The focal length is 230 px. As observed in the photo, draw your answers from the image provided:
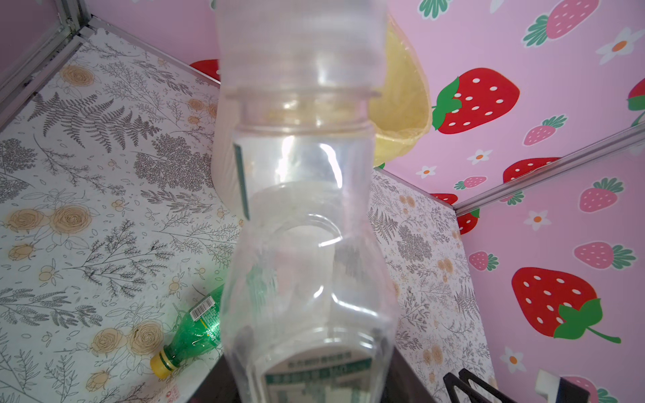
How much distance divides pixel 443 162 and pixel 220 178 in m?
0.672

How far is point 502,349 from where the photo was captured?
0.686 m

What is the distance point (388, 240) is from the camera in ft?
2.031

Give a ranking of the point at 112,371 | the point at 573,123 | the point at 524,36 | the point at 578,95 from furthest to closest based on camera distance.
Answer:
the point at 573,123, the point at 578,95, the point at 524,36, the point at 112,371

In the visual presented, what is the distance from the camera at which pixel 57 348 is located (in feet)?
0.865

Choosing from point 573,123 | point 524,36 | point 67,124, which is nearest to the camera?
point 67,124

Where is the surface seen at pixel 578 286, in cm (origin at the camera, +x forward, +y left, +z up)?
(59.0, -69.4, -18.2)

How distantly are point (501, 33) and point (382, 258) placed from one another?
1.601 ft

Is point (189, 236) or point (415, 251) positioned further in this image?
point (415, 251)

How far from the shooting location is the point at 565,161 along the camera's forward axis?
0.665 meters

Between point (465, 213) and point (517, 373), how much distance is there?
49.7cm

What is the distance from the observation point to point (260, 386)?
0.207 ft

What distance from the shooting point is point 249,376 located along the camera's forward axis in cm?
6.8

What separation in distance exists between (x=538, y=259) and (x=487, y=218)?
19.3 cm

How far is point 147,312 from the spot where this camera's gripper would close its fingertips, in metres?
0.329

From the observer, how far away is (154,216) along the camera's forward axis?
14.21 inches

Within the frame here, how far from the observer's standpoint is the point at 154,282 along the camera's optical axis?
331 millimetres

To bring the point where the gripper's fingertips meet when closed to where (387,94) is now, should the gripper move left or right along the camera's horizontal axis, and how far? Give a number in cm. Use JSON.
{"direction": "right", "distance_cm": 12.1}

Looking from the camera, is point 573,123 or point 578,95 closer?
point 578,95

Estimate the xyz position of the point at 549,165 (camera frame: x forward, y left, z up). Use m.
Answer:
(0.693, -0.724, 0.135)

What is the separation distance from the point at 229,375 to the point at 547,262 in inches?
36.29

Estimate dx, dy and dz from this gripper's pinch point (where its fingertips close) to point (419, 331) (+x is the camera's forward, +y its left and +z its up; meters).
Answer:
(0.461, -0.263, -0.225)

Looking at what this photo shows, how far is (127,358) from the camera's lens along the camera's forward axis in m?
0.289

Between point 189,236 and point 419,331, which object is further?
point 419,331

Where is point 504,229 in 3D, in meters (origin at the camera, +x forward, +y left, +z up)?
(0.772, -0.653, -0.057)

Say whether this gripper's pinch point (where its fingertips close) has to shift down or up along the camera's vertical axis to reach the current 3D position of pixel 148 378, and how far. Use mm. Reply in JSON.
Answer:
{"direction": "down", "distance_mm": 151}

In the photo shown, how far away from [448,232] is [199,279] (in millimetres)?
792
